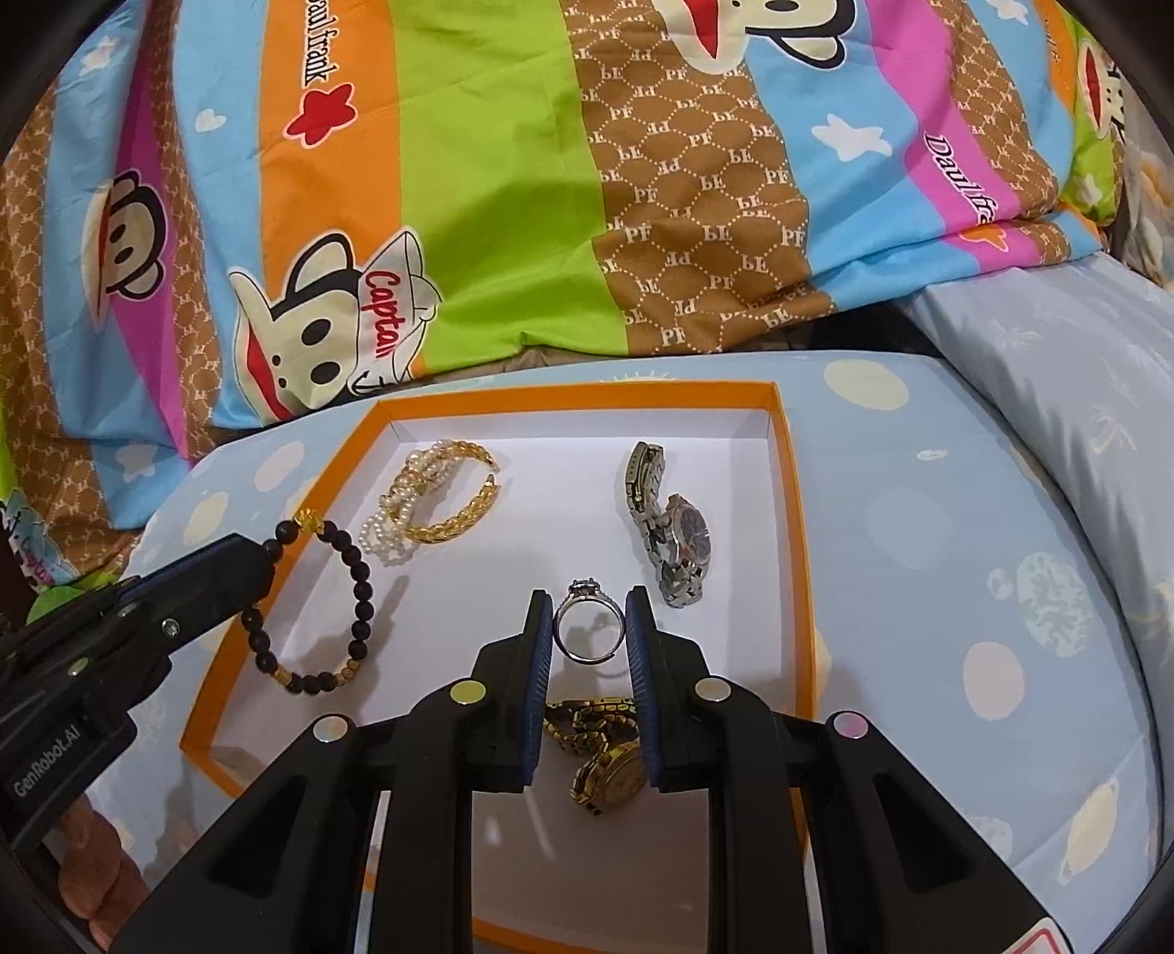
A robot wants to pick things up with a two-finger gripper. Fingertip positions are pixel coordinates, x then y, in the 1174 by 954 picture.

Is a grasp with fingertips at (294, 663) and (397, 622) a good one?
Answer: No

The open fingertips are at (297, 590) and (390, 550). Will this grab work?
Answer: Yes

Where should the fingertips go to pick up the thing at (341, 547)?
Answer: [[302, 590], [382, 563]]

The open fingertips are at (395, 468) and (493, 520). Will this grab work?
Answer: Yes

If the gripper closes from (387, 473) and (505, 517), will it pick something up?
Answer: Yes

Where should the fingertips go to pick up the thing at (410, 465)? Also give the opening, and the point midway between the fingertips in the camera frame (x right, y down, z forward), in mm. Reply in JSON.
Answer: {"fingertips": [[390, 479], [448, 508]], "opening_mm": 48, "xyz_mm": [-83, 0, 209]}

